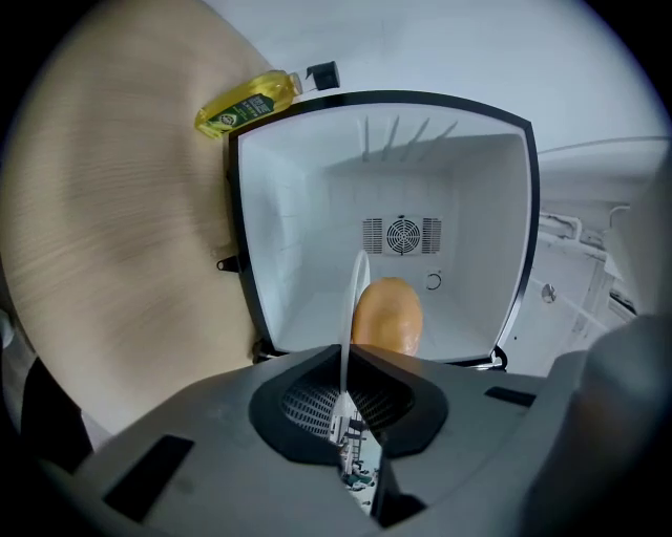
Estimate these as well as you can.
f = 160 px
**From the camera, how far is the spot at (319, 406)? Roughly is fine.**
Depth: 8 cm.

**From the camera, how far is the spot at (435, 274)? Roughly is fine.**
Depth: 37 cm.

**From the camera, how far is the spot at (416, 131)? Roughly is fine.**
Depth: 17 cm.

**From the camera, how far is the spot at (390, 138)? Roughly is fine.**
Depth: 19 cm.

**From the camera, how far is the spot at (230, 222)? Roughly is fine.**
Depth: 22 cm.

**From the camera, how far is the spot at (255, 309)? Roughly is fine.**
Depth: 25 cm.

